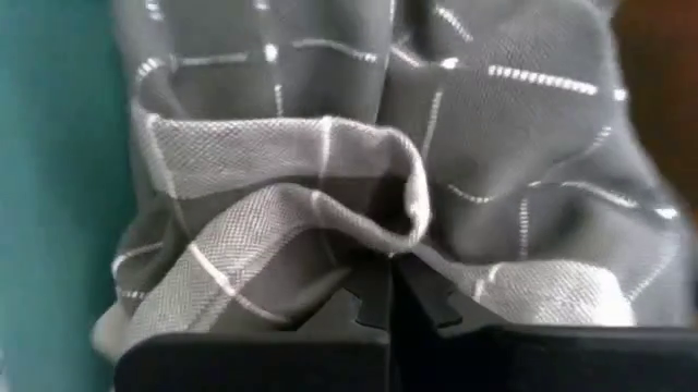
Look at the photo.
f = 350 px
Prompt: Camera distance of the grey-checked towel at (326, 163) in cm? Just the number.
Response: 9.0

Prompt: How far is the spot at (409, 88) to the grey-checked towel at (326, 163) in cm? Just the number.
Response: 3.0

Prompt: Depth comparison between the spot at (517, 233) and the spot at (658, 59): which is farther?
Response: spot at (658, 59)

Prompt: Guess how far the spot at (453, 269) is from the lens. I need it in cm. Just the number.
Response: 9.1

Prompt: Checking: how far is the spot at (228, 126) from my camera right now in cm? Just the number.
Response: 8.1

